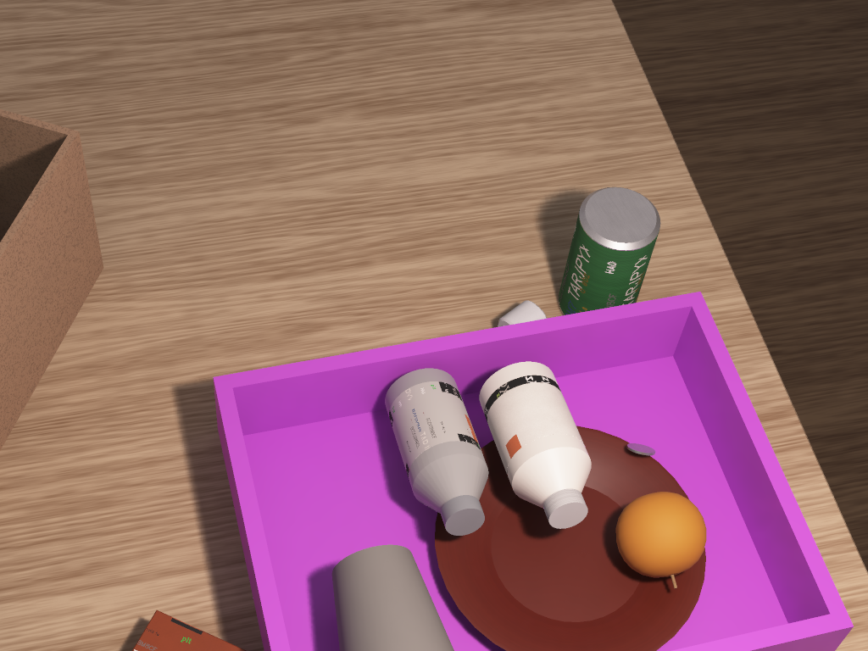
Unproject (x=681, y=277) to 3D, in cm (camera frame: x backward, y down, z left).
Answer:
(-127.4, -4.3, -22.0)

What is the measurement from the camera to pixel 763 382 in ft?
3.983

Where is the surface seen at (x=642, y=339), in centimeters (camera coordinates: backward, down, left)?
(-118.3, 1.2, -17.2)

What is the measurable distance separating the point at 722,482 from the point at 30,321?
0.560 m

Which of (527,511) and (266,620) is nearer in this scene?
(266,620)

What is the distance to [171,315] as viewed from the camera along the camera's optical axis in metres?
1.208

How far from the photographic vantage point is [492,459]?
1.128m

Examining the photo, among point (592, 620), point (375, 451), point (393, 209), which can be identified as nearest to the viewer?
point (592, 620)

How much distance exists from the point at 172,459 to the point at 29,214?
8.76 inches

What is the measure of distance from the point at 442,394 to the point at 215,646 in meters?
0.253

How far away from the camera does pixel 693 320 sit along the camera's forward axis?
1162 mm

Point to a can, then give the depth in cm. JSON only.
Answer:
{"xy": [609, 251], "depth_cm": 113.7}

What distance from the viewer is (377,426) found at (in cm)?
115.6

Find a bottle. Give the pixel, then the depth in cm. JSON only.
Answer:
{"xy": [439, 447], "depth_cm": 105.9}

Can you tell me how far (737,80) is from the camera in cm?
270.9

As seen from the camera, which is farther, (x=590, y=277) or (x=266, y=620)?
(x=590, y=277)

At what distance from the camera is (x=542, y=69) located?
141.2 centimetres

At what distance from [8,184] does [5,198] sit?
2.2 centimetres

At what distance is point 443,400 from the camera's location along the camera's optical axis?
3.593 feet
